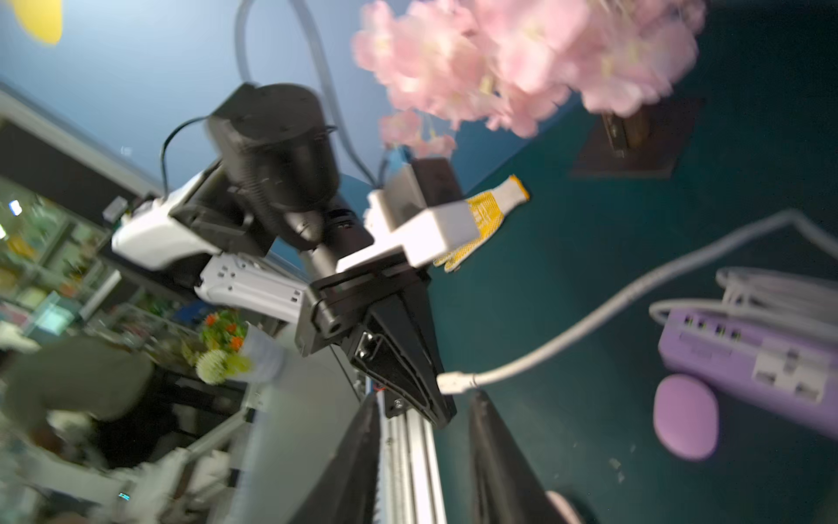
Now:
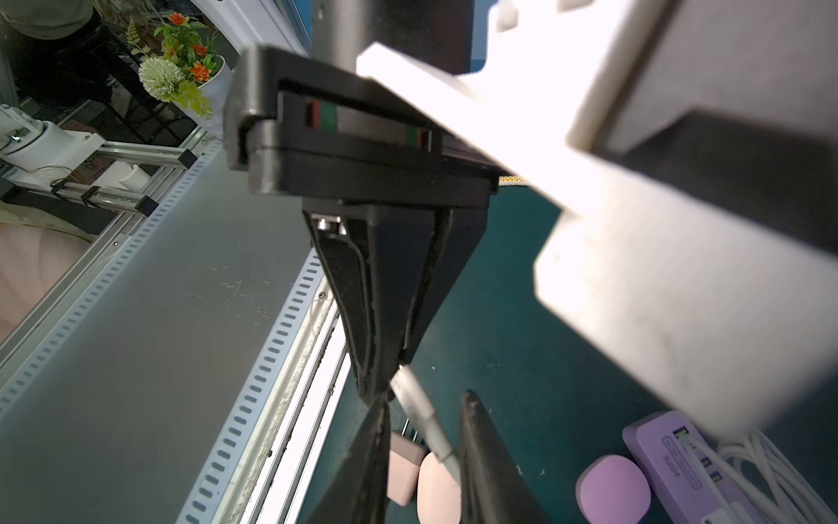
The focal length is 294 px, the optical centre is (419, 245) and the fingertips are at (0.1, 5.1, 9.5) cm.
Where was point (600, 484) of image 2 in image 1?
[670, 414]
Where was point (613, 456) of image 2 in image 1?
[661, 382]
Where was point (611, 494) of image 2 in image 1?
[682, 415]
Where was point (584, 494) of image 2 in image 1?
[664, 432]
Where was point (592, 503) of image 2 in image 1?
[675, 436]
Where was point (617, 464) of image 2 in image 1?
[670, 386]
